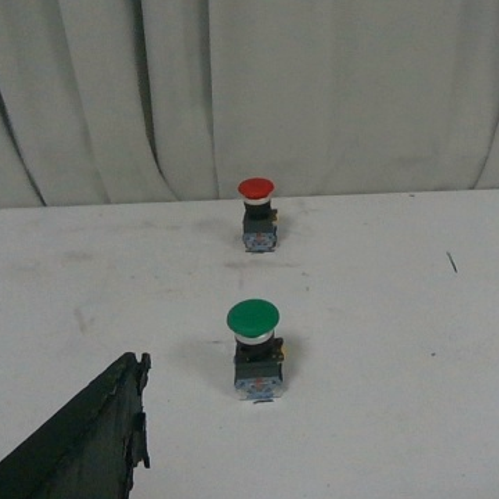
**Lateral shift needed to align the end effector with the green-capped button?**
44 mm left

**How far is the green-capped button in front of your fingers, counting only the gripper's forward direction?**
about 240 mm

